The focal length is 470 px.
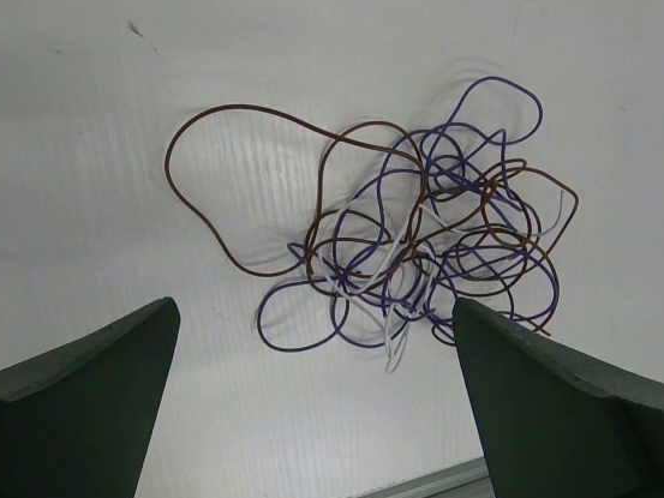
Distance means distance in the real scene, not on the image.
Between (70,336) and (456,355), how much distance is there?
21.9cm

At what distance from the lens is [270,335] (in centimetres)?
25.1

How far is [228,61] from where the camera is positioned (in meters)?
0.217

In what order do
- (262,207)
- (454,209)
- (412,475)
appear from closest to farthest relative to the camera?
(262,207) → (454,209) → (412,475)

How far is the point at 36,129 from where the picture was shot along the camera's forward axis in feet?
0.642

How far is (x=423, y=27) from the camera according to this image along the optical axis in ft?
0.813

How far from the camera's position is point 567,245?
0.312 metres

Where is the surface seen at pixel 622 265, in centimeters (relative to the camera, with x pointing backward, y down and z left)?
(-33.4, 1.2, -20.4)

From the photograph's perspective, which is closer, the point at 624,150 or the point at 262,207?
the point at 262,207

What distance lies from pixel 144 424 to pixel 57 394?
1.75 inches

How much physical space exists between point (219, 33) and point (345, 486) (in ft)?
0.864

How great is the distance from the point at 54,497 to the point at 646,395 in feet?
0.328

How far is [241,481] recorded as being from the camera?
10.34 inches

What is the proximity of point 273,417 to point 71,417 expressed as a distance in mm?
188

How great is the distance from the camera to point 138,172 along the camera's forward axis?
8.38 inches

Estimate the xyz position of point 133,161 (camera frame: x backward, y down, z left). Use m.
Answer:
(-0.211, -0.040, 0.090)

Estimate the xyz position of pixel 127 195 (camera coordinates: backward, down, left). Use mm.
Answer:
(-213, -25, 94)

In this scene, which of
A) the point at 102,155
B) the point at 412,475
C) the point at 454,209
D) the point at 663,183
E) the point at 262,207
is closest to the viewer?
the point at 102,155

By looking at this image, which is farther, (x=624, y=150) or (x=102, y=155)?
(x=624, y=150)

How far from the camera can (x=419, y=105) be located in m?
0.255

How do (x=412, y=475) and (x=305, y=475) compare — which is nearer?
(x=305, y=475)

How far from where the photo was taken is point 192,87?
21.4 cm

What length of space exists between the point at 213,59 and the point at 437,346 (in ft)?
0.670
